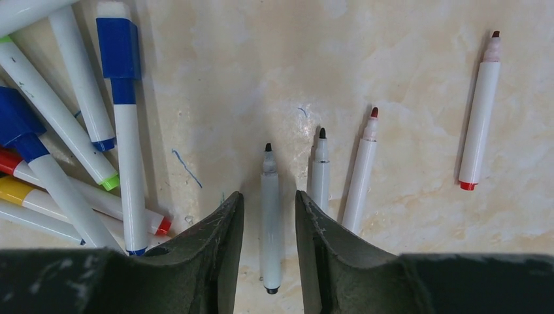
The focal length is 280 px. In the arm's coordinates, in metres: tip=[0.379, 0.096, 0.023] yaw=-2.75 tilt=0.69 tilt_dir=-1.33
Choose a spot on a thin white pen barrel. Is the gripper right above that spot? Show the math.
Thin white pen barrel: pixel (62, 17)
Where the gripper would land: (269, 196)
Error right in the picture ≈ -0.086 m
Error up in the picture ≈ 0.082 m
Picture right, in the arm's axes = (cos(yaw), sin(yaw)) = (cos(-2.75), sin(-2.75)) = (-0.924, -0.382)
Picture up, in the arm's axes = (-sin(yaw), cos(yaw)) = (0.382, -0.924)
Move = error right × picture right + error up × picture up = -0.086 × (-0.924, -0.382) + 0.082 × (0.382, -0.924) = (0.111, -0.043) m
Goal = tip + move = (0.379, 0.096) + (0.111, -0.043) = (0.490, 0.053) m
Length of the move = √(0.111² + (-0.043)²) = 0.119 m
Lined up (within 0.02 m)? 0.119 ≥ 0.02, so no
